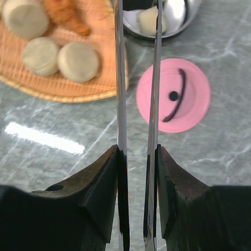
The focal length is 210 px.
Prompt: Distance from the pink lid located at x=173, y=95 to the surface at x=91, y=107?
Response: Approximately 14.1 centimetres.

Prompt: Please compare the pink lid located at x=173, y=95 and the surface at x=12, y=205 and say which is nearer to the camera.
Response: The surface at x=12, y=205.

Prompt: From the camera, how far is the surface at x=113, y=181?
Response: Approximately 10.9 centimetres.

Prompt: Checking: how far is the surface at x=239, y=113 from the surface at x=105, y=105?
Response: Approximately 23.7 centimetres.

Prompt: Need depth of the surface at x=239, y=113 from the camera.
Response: Approximately 34.9 centimetres.

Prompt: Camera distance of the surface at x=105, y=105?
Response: Approximately 35.9 centimetres.

